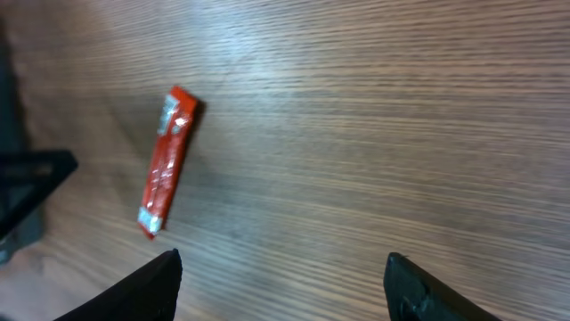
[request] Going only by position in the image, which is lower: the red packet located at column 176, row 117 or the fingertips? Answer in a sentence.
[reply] The fingertips are lower in the image.
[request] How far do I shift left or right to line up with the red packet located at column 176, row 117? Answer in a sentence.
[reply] Seen from the wrist camera, the red packet is offset from the fingertips by 8.9 cm to the left.
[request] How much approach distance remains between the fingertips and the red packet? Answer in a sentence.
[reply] Along the gripper's pointing direction, the red packet lies ahead of the fingertips by 16.0 cm.
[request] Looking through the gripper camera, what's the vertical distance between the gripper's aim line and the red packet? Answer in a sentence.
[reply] The up/down offset of the red packet from the tool axis, in the gripper's own frame, is 0.4 cm up.
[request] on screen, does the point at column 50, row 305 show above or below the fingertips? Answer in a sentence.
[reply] The point at column 50, row 305 appears below the fingertips in the picture.
